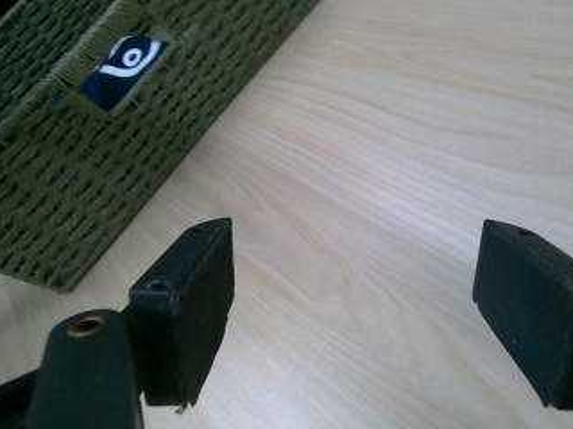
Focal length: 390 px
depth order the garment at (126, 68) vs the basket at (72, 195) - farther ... The garment.
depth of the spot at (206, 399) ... 239mm.
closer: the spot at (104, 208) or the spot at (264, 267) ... The spot at (264, 267).
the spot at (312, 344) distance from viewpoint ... 222mm.
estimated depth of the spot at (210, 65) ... 354mm.
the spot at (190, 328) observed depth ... 71mm.
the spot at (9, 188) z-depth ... 297mm.
